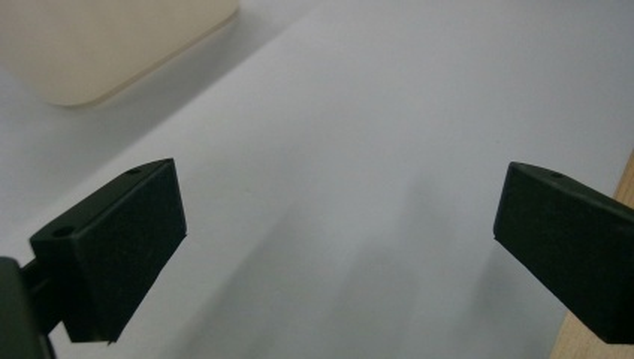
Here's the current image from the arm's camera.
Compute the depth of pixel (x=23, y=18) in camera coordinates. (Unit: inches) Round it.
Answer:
5 inches.
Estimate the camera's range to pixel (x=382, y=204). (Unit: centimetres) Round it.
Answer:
14 centimetres.
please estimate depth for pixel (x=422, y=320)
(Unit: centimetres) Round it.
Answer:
11 centimetres.
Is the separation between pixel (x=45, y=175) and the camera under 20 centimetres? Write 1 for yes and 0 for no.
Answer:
1
